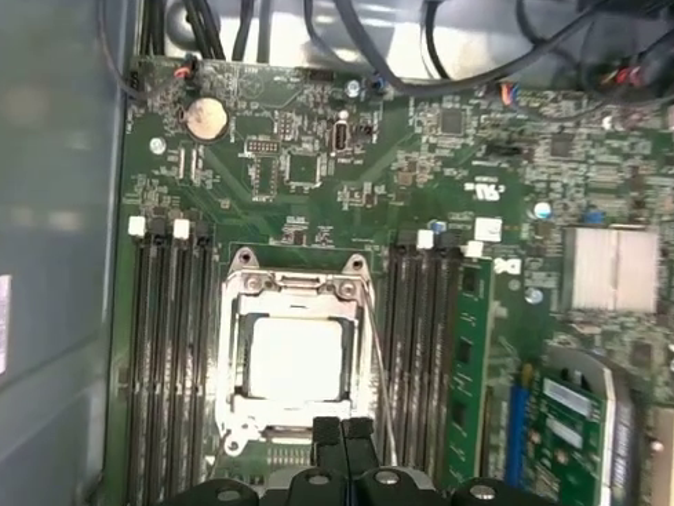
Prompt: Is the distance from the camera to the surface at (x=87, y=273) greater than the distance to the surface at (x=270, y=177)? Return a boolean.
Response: false

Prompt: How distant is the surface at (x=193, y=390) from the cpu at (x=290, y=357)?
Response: ~50mm

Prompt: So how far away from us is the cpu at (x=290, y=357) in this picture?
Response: ~266mm

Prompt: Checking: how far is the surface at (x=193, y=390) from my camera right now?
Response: ~266mm

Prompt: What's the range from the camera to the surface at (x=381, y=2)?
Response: ~285mm

